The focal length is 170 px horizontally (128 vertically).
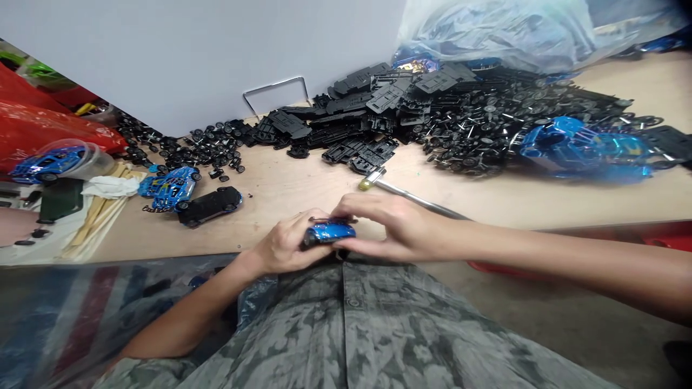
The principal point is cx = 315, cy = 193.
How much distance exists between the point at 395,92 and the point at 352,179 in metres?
0.26

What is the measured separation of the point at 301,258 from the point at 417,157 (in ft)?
1.10

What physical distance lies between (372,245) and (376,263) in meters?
0.21

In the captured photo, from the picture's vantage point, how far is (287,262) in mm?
201

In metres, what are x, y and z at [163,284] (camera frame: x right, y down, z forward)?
(-0.933, 0.743, 1.033)

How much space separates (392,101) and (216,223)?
0.49 metres

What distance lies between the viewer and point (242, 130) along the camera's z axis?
0.43 metres

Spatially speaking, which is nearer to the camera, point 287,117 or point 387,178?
point 387,178

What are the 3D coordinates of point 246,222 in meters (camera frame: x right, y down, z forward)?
(-0.137, 0.077, 0.335)

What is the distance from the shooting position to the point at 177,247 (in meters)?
0.34

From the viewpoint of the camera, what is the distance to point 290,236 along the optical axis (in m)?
0.20

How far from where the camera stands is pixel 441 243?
0.14 metres

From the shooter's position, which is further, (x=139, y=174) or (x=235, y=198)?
(x=139, y=174)

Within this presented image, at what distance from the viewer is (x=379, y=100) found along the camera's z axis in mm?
341

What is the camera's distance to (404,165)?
344 mm

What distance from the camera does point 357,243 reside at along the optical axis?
0.573 ft

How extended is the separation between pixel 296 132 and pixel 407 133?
0.24 metres

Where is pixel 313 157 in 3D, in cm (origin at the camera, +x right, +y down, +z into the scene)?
(-0.4, -10.7, 37.5)

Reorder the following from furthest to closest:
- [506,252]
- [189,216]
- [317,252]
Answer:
[189,216], [317,252], [506,252]

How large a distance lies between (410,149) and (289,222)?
0.32 meters

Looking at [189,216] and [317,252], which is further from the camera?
[189,216]

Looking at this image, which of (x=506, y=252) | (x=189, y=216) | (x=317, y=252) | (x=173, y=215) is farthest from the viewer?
(x=173, y=215)

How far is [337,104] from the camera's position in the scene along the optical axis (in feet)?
1.29
